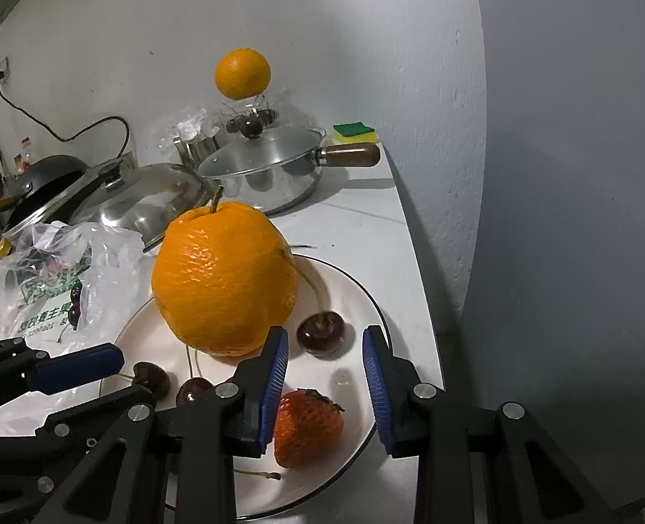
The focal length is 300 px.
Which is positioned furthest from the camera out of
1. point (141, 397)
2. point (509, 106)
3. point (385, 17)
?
point (385, 17)

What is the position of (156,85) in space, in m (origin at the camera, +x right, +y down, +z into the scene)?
(-0.391, -0.410, 0.532)

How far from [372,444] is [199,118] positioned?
568mm

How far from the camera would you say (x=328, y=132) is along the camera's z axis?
1.912ft

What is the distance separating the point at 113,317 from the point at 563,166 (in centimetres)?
41.6

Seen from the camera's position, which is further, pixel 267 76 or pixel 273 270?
pixel 267 76

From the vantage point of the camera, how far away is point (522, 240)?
12.33 inches

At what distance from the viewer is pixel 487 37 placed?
0.864 ft

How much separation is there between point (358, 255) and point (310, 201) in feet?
0.42

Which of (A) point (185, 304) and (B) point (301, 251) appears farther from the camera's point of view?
(B) point (301, 251)

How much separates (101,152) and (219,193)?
78.6cm

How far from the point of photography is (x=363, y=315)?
17.6 cm

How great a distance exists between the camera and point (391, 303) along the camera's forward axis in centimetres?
21.4

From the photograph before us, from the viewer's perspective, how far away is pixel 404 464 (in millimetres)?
123

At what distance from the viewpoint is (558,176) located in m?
0.22

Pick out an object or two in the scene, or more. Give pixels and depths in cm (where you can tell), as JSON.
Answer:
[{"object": "lid", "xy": [149, 200], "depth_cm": 37.5}, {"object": "white plate", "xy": [353, 288], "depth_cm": 18.5}, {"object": "plastic bag", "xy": [52, 278]}, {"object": "steel pan", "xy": [265, 171], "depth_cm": 30.4}, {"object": "large orange", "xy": [225, 278], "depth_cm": 14.0}]

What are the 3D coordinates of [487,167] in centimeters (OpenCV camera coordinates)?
(24.8, -14.1, 38.4)

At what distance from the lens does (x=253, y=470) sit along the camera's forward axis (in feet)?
0.40
